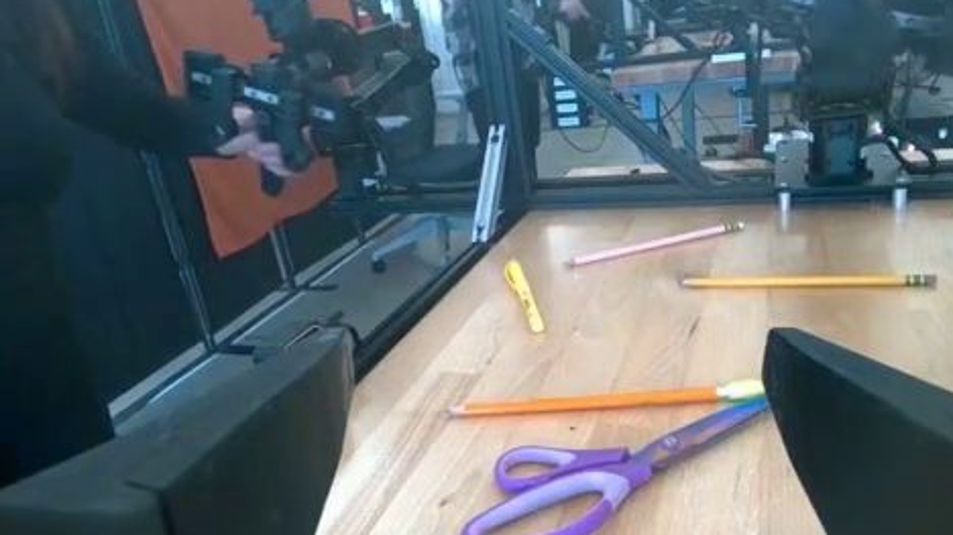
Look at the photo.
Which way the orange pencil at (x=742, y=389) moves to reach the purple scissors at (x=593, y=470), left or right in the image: left.
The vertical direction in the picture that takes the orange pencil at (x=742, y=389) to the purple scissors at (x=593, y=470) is down.
